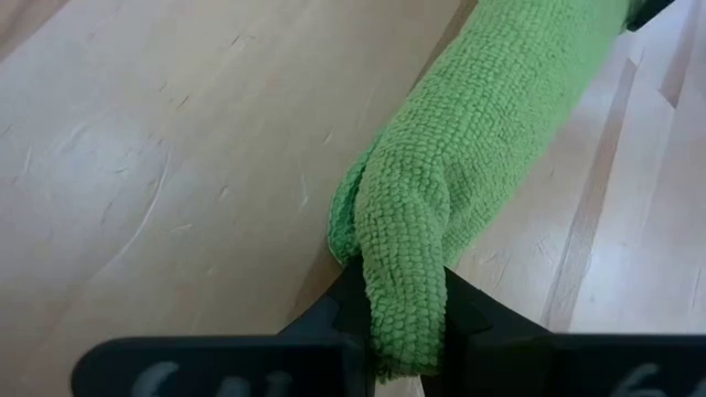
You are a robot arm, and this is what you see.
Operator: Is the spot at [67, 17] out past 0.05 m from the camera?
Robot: yes
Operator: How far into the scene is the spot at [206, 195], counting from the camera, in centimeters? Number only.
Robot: 9.6
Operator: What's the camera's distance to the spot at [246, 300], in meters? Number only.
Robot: 0.097
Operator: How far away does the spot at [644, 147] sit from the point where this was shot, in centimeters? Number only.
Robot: 17.3
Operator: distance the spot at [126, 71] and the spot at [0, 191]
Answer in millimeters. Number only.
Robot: 39
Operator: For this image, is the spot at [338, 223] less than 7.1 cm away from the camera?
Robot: no
